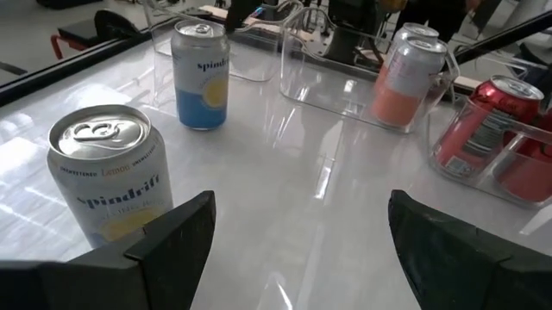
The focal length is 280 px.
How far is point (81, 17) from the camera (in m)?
2.802
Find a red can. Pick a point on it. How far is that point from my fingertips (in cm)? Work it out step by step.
Where the fingertips would meet: pixel (304, 206), depth ≈ 11.0 cm
Red can: pixel (504, 98), depth ≈ 29.6 cm
Forward = object depth - fingertip depth = 29.6 - 11.0 = 18.6 cm
Right of the fingertips ≈ 23.3 cm
Down from the fingertips ≈ -8.2 cm
Straight-line distance = sqrt(forward^2 + right^2 + down^2) = sqrt(18.6^2 + 23.3^2 + (-8.2)^2) = 30.9 cm
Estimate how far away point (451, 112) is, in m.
0.515
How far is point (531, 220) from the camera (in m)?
0.343
